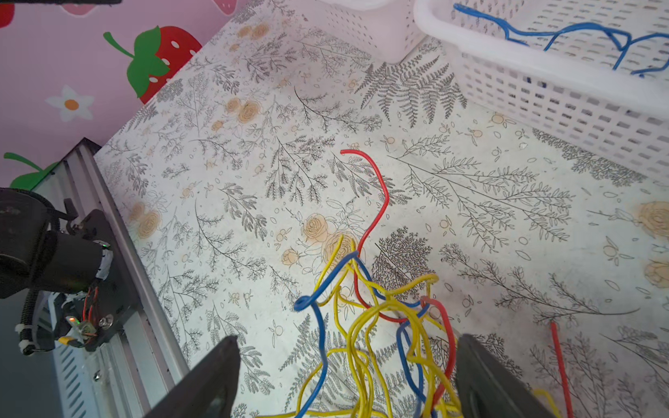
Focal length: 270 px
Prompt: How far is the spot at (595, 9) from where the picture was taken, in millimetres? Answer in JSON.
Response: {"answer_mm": 260}

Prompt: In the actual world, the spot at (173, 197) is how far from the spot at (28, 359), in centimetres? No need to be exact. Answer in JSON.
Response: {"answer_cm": 25}

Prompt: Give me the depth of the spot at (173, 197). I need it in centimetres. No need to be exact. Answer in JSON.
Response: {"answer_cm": 39}

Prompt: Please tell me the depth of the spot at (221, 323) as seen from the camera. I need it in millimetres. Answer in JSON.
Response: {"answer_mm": 290}

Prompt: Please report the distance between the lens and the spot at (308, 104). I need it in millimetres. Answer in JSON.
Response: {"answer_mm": 368}

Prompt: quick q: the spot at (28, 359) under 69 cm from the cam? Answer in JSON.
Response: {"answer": true}

